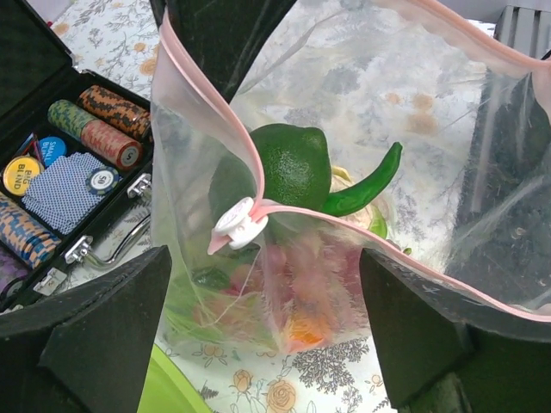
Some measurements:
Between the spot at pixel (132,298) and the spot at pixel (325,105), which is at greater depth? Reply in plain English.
From the camera's viewpoint, the farther of the spot at pixel (132,298) and the spot at pixel (325,105) is the spot at pixel (325,105).
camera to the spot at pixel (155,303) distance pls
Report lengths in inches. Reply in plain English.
The distance between the lens and the spot at pixel (155,303) is 5.2 inches.
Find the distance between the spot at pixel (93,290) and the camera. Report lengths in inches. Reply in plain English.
Measured from the camera, the spot at pixel (93,290) is 3.8 inches away.
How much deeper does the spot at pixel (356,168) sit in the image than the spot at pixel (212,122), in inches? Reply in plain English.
The range offset of the spot at pixel (356,168) beyond the spot at pixel (212,122) is 13.6 inches.
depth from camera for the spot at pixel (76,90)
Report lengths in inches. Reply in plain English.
In this image, the depth of the spot at pixel (76,90) is roughly 19.9 inches.
